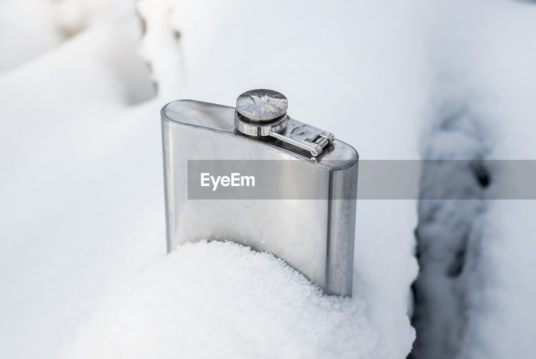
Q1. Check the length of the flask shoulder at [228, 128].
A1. 0.089 m.

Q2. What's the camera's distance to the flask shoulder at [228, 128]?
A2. 0.387 m.

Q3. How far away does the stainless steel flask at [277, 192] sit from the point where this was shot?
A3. 0.385 m.

